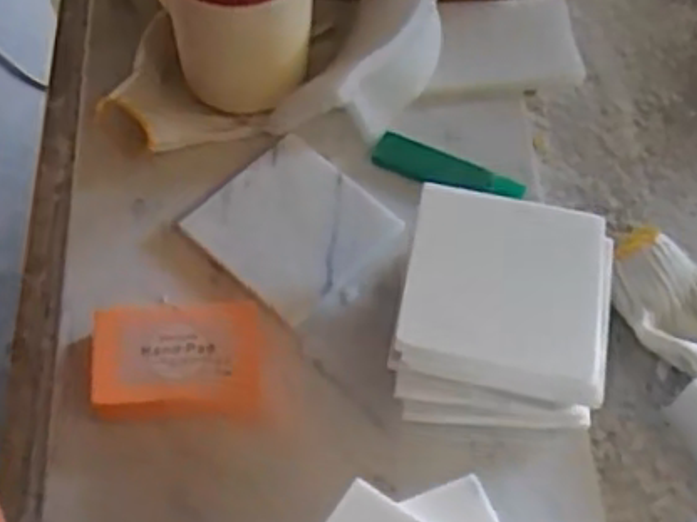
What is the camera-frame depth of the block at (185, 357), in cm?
55.3
